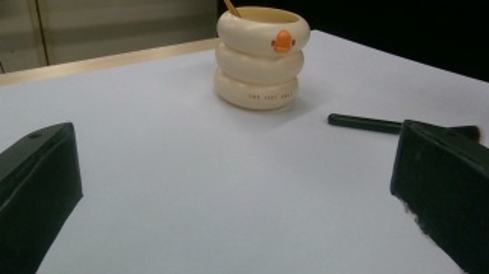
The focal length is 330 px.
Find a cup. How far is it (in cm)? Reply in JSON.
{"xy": [264, 37], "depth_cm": 33.1}
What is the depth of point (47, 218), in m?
0.073
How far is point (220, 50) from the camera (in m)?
0.371
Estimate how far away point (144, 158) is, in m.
0.290
